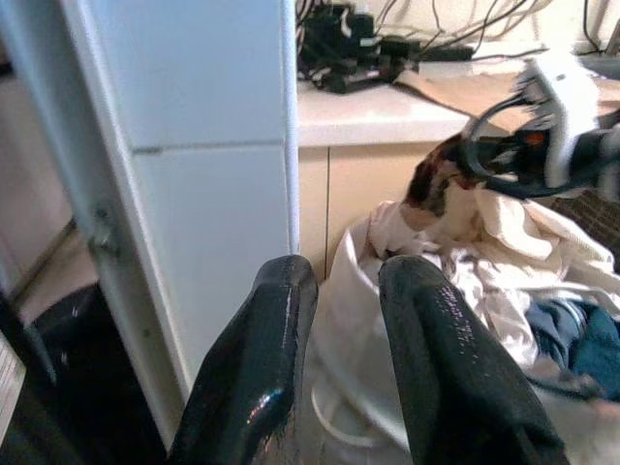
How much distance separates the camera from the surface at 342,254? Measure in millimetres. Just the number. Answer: 383
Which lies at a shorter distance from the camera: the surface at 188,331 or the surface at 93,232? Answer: surface at 93,232
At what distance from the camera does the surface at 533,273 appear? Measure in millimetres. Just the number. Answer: 470
